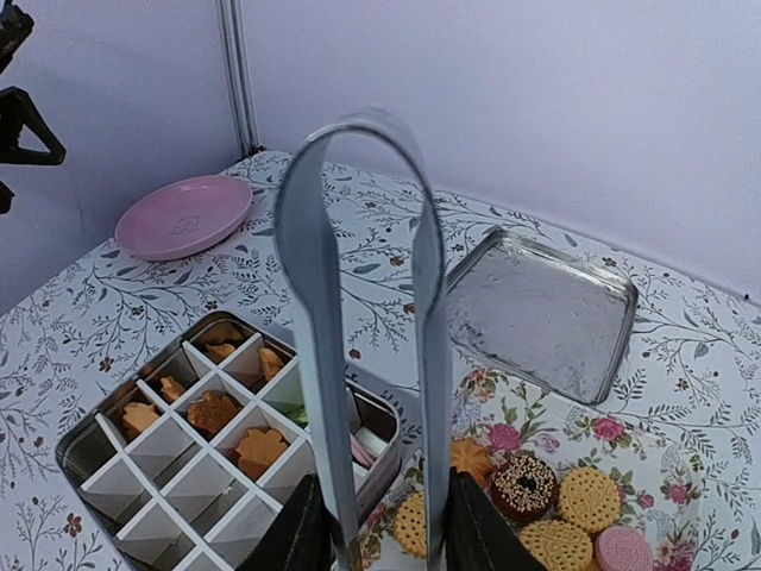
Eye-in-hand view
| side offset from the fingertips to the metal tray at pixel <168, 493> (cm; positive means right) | -13 |
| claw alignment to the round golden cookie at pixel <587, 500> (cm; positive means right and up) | [13, -13] |
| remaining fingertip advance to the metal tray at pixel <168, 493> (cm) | 6 |
